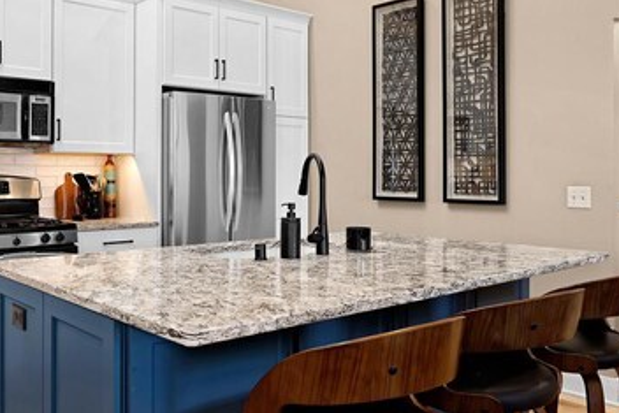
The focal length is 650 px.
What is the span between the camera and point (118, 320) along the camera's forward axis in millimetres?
1534

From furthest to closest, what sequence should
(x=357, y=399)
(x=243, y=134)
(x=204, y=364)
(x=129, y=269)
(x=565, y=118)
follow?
(x=243, y=134) → (x=565, y=118) → (x=129, y=269) → (x=204, y=364) → (x=357, y=399)

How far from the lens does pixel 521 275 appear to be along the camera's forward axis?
7.32 ft

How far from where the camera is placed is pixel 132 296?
5.26 feet

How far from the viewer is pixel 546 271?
242cm

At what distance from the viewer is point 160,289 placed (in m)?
1.72

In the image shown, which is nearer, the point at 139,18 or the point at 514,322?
the point at 514,322

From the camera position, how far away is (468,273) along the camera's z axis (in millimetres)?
2145

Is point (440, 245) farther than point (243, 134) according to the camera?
No

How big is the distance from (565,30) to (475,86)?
1.92ft

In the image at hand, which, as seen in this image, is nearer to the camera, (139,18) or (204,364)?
(204,364)

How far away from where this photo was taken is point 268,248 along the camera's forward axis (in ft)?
8.95

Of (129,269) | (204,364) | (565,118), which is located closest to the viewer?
(204,364)

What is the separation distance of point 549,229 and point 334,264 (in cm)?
205

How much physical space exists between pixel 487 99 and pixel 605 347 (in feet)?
6.71

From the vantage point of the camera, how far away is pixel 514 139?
4.02 m

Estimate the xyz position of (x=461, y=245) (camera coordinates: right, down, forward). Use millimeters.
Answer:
(665, 168, 3032)

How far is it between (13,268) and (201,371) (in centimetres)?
76

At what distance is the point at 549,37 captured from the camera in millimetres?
3843

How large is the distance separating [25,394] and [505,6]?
339cm

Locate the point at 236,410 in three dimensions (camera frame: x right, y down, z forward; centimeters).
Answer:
(-20, 56, 180)

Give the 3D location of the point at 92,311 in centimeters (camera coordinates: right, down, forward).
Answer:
(-57, 28, 165)

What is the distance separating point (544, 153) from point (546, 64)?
51cm
